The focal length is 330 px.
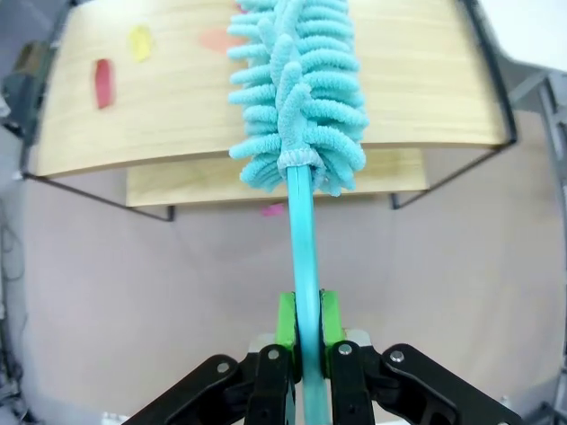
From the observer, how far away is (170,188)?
1.334ft

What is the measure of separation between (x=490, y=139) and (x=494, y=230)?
0.413 meters

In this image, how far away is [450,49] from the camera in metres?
0.223

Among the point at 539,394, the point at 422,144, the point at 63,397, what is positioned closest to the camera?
the point at 422,144

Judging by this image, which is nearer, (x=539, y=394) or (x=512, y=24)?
(x=539, y=394)

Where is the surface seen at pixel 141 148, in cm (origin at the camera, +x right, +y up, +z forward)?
(-10.6, 4.8, 22.6)

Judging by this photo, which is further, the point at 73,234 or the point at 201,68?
the point at 73,234

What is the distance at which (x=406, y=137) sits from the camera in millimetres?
215

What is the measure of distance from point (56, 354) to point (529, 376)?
1019 mm

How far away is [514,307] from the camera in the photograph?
50.7 centimetres

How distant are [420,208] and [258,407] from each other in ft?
1.741

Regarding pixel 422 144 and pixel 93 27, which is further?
pixel 93 27

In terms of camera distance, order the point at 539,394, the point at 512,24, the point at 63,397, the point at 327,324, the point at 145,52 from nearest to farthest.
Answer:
the point at 327,324 → the point at 145,52 → the point at 539,394 → the point at 63,397 → the point at 512,24

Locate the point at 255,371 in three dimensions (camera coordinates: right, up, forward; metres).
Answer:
(-0.009, -0.052, 0.099)

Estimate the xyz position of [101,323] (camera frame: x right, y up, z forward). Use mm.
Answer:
(-359, -216, 546)

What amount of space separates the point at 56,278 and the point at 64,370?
0.207m

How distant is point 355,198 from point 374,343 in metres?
0.256

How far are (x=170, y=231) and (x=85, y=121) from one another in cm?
35.0

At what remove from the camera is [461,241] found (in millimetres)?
533

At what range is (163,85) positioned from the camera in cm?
23.2

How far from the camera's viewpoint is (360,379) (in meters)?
0.086

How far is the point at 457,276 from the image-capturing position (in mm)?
525

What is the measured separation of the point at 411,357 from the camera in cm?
9.4
